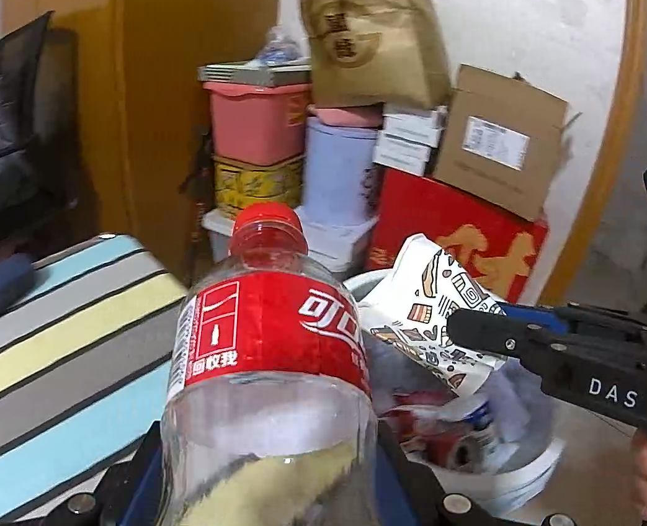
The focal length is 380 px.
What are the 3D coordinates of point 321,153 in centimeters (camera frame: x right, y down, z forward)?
(0.1, -26.4, 89.5)

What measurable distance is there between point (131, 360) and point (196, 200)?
820mm

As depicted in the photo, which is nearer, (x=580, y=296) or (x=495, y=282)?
(x=495, y=282)

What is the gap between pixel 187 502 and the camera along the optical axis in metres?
0.065

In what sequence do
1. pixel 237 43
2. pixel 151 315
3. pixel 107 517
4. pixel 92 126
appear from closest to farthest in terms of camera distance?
1. pixel 107 517
2. pixel 151 315
3. pixel 92 126
4. pixel 237 43

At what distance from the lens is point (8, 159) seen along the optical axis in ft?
1.951

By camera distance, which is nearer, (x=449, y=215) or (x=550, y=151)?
(x=550, y=151)

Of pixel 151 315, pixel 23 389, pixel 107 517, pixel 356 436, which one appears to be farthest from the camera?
pixel 151 315

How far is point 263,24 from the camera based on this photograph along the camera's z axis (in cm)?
93.7

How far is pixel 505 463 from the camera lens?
0.860 feet

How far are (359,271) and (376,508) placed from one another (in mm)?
928

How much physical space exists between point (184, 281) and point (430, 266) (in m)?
1.012

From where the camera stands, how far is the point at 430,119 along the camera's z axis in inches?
29.18

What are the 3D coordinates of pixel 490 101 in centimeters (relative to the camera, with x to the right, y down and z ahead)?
(34.1, -33.5, 67.1)

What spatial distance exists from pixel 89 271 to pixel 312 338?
0.336 metres

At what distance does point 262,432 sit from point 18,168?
880 mm

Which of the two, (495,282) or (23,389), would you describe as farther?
(495,282)

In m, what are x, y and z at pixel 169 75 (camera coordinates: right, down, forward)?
(-0.332, -0.453, 0.761)

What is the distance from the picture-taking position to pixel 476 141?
2.360ft

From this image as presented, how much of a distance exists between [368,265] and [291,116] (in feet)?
1.384

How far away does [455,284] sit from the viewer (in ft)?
0.632

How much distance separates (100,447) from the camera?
18.8 cm

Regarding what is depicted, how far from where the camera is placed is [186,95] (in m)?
0.830
